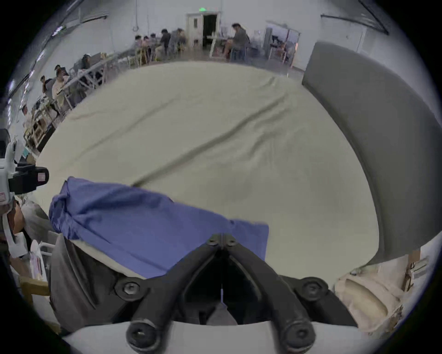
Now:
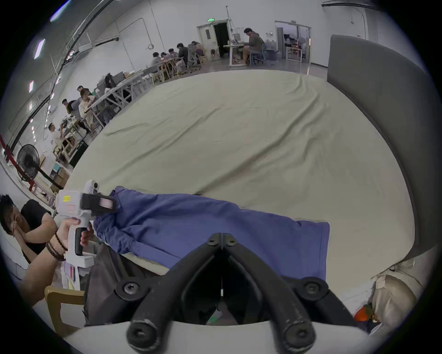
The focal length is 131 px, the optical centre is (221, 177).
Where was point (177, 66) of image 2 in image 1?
[157, 51]
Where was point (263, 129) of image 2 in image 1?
[215, 122]
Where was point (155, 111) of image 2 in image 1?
[120, 97]
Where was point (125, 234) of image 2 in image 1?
[76, 221]
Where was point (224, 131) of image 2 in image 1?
[176, 121]
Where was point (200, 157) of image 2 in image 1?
[147, 146]
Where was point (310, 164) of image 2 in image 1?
[257, 160]
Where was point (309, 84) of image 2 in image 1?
[280, 84]
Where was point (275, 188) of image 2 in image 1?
[213, 182]
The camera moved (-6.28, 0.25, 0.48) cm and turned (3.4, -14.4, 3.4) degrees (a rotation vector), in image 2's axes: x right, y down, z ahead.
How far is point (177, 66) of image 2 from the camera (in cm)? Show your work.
Same point in image 1: (157, 51)
Lens distortion: too large to triangulate
Depth by eye ≈ 323.1 cm
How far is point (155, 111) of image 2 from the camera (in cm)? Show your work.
Same point in image 1: (120, 97)
Lens distortion: too large to triangulate
Depth by eye ≈ 63.0 cm
